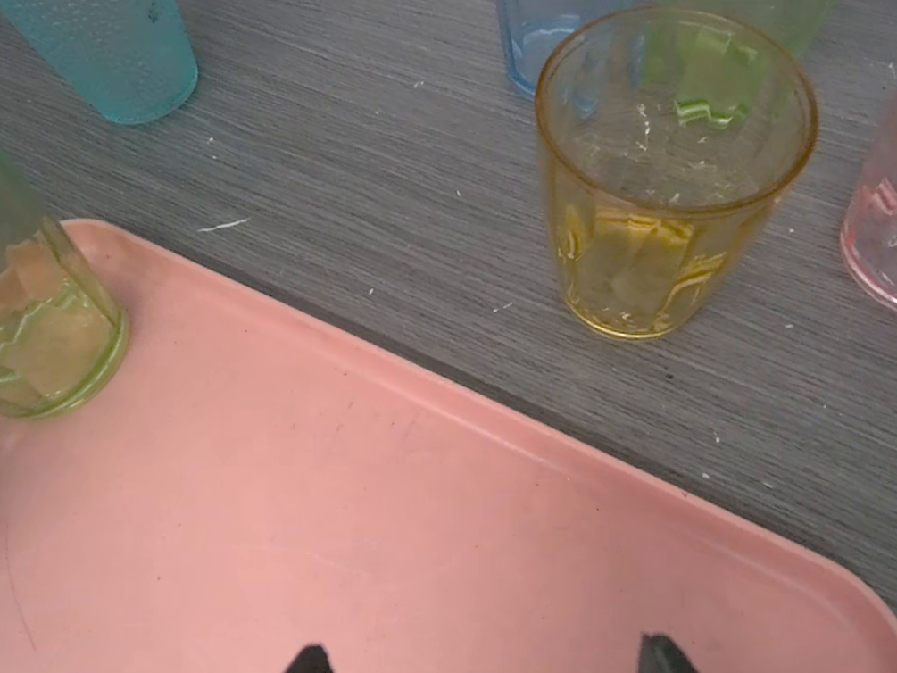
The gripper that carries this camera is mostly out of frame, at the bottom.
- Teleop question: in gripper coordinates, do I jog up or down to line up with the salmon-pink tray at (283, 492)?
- down
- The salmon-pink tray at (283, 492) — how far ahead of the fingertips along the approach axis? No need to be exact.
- 11cm
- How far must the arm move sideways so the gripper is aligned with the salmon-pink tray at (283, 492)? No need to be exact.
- left: 7cm
